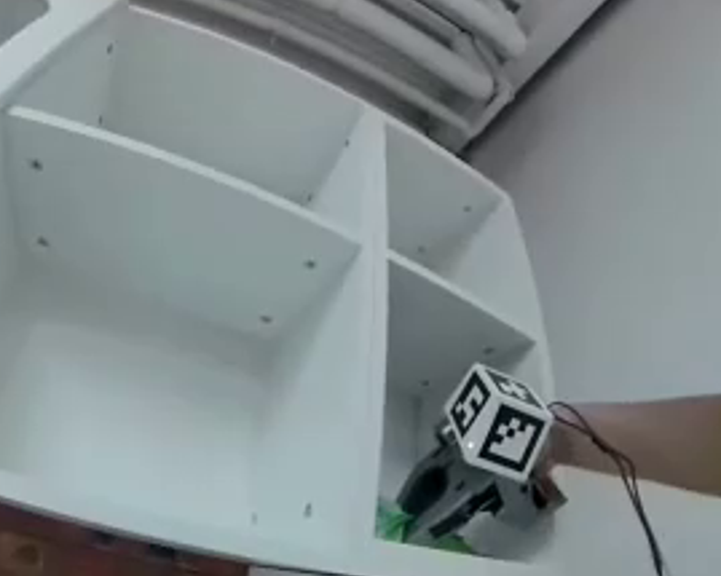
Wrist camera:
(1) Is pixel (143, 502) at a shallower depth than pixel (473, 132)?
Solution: Yes
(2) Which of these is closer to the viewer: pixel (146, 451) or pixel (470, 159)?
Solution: pixel (146, 451)
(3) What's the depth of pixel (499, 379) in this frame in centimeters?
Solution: 37.9
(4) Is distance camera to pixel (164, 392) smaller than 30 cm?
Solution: No
